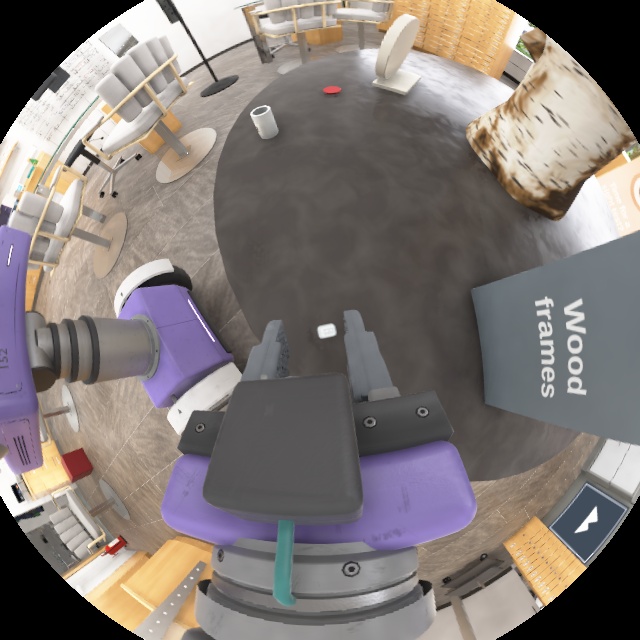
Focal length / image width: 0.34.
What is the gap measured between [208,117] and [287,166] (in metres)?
1.697

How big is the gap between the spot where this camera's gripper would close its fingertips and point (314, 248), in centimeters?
11.6

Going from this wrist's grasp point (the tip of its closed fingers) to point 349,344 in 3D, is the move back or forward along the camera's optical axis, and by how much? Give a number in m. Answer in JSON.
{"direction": "back", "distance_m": 0.041}

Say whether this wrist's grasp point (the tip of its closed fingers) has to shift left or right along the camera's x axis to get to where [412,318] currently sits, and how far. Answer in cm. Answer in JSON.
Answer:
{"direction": "right", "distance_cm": 10.1}

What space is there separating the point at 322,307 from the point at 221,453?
7.80 inches

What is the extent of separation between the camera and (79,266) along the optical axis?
107.6 cm

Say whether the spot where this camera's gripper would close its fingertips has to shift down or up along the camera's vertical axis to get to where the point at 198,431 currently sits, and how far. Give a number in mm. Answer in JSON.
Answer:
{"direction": "down", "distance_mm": 33}

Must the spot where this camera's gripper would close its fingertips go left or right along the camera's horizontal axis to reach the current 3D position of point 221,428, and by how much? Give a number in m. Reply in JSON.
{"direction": "left", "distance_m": 0.019}

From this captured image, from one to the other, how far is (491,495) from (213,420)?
1.470 metres

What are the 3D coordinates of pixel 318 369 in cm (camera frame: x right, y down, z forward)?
(-0.2, 5.2, 22.6)

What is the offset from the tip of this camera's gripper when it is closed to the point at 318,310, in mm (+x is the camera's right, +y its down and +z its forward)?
(2, -18, 72)

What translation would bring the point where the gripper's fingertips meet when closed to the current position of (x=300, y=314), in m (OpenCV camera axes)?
(-0.017, -0.014, 0.073)

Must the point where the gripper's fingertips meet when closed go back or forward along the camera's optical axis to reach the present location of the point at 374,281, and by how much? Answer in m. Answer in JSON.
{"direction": "forward", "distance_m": 0.067}

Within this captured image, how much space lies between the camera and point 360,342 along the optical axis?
11.5 centimetres

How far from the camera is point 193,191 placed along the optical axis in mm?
928

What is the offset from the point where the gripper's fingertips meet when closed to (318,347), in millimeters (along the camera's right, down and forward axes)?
(2, 20, 69)

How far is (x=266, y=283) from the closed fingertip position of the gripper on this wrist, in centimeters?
10.9

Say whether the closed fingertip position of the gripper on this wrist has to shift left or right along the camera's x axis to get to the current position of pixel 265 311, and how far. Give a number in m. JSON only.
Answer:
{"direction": "left", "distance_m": 0.056}

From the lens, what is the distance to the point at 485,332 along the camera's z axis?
0.642ft

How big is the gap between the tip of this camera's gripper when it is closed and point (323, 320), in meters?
0.071
